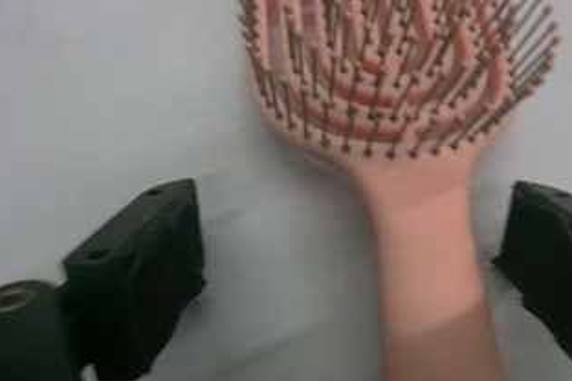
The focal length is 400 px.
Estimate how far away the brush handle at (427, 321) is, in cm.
8.3
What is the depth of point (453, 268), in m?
0.087
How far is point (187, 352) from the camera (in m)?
0.097
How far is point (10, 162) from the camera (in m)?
0.106
